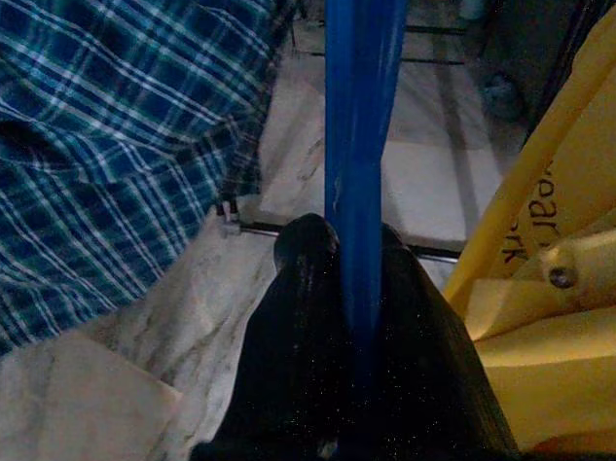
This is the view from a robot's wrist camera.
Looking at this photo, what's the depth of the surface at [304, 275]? 0.070 m or so.
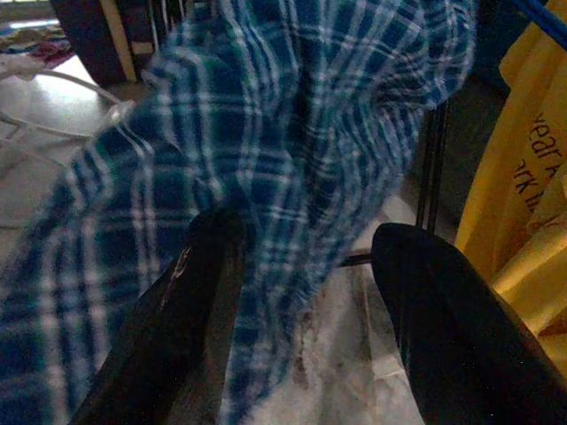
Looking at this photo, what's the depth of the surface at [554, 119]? 0.387 m or so.
